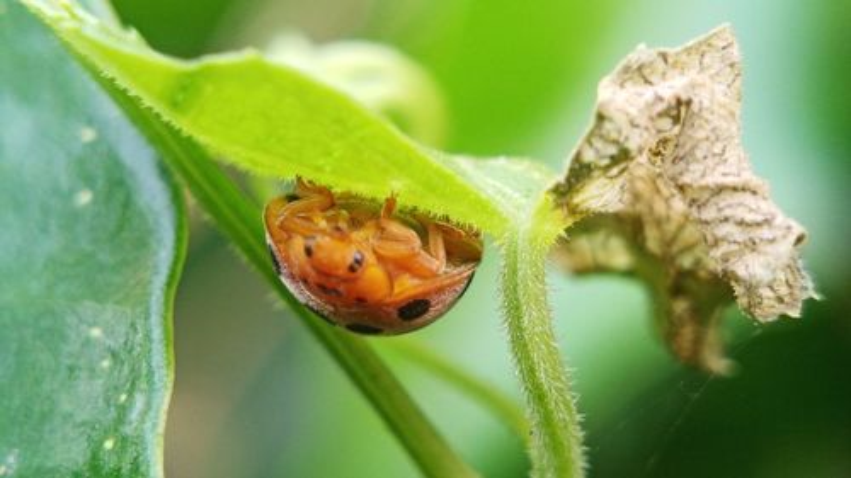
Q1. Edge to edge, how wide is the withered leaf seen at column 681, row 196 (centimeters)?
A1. I'd estimate 0.7 centimeters.

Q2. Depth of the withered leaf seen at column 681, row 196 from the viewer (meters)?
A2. 0.073 meters.

